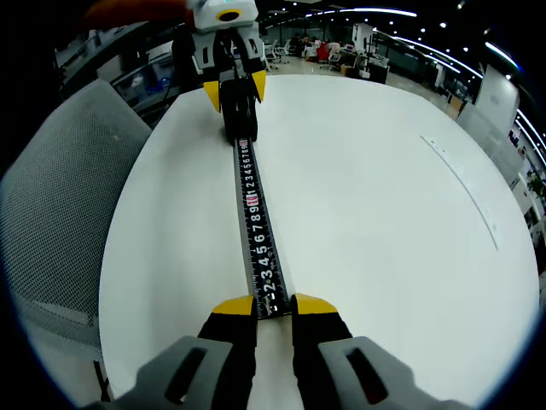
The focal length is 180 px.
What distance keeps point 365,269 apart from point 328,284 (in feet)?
0.120

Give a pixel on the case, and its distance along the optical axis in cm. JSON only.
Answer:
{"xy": [240, 112], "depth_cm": 20.1}

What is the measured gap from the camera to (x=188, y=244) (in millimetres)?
155

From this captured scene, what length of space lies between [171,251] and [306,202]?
0.465 ft

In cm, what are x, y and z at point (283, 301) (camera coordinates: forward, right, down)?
(11.1, 0.6, 6.1)

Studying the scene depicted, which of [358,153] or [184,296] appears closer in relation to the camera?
[184,296]

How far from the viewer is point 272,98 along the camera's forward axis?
1.151ft

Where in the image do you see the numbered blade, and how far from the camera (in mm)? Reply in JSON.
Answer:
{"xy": [257, 235], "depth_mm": 145}

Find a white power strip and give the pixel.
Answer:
(467, 186)

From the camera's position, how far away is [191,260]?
14.6 centimetres

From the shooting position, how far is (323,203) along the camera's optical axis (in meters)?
0.177

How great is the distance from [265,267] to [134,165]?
29.2 centimetres

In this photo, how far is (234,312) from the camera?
0.083 metres

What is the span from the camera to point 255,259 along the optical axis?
13.0 centimetres

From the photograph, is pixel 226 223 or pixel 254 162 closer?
pixel 226 223

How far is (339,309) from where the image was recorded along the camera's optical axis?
11.9 cm

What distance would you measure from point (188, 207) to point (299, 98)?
337 millimetres

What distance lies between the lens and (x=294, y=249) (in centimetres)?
15.0

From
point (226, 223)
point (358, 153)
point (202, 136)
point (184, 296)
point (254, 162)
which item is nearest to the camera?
point (184, 296)

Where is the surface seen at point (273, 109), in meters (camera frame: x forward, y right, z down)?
(0.310, -0.003, -0.196)
